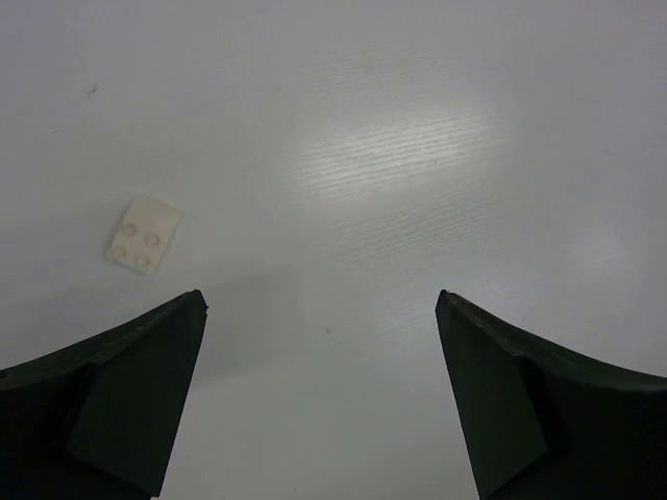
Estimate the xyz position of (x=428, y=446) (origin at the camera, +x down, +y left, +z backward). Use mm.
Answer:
(174, -81, -360)

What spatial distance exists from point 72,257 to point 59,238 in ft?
0.05

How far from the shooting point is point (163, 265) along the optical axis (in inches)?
11.59

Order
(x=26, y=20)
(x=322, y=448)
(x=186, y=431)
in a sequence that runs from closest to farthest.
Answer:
(x=26, y=20) < (x=186, y=431) < (x=322, y=448)

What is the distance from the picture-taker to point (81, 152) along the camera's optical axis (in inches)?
10.79

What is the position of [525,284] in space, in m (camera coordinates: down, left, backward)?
(0.031, -0.168, -0.362)

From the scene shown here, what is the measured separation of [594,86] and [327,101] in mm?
240

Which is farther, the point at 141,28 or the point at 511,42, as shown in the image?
the point at 511,42

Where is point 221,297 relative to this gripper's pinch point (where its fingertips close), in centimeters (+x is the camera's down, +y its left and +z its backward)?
(1.7, 8.0, -15.7)

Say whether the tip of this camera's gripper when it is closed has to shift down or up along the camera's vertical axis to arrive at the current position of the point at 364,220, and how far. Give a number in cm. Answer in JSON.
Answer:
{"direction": "up", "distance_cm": 4.2}

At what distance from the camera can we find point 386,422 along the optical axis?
34.8 cm

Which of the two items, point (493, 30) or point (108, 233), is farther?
point (493, 30)

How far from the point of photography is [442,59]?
321 millimetres

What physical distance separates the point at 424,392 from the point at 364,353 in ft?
0.22

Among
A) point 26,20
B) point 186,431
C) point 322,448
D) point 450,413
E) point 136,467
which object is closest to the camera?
point 136,467

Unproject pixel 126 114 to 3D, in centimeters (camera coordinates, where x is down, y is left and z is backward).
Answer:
(-9.3, 14.4, -27.7)

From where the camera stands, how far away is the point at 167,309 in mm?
122

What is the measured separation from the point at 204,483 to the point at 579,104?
0.45m

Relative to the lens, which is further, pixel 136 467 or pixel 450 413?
pixel 450 413

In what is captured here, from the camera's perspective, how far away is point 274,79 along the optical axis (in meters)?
0.30

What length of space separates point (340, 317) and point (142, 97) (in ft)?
0.71

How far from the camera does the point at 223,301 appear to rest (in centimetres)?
30.7

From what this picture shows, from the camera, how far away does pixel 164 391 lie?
0.377 ft

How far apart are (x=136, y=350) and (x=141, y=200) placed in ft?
0.70

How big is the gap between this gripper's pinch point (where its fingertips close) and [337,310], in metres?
0.18

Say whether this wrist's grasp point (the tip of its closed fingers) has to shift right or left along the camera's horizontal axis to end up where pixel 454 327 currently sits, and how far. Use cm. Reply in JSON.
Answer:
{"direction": "right", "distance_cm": 4.3}

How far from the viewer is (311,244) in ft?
1.04
